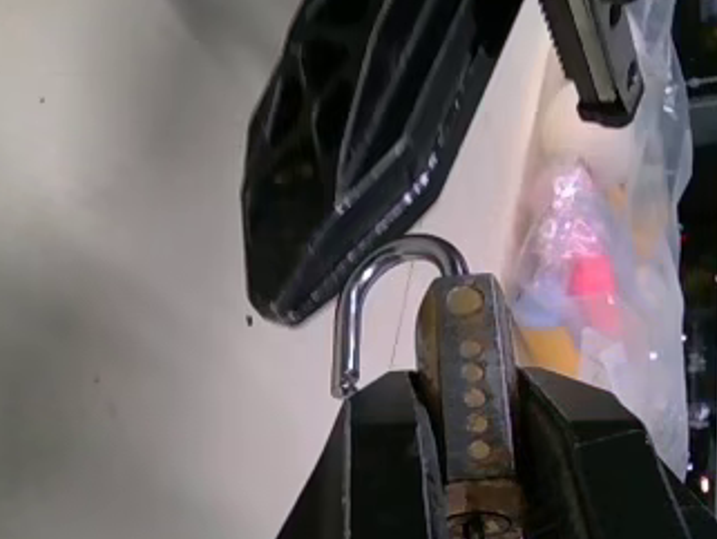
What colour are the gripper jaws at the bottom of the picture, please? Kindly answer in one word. Black
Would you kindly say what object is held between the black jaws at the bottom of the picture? It is an open padlock.
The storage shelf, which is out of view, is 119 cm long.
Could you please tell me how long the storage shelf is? 119 cm
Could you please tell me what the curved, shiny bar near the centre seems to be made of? Shiny metal
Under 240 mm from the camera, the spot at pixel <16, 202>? Yes.
